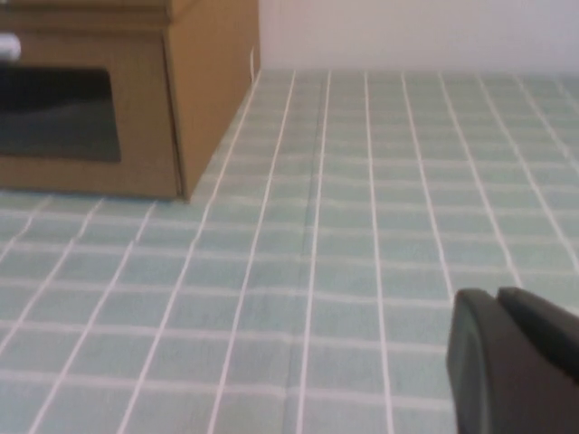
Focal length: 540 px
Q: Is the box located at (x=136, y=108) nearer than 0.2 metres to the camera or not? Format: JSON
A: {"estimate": false}
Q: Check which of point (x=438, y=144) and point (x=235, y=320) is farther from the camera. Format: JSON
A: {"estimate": "point (x=438, y=144)"}
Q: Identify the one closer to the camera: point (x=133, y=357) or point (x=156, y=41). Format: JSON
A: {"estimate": "point (x=133, y=357)"}
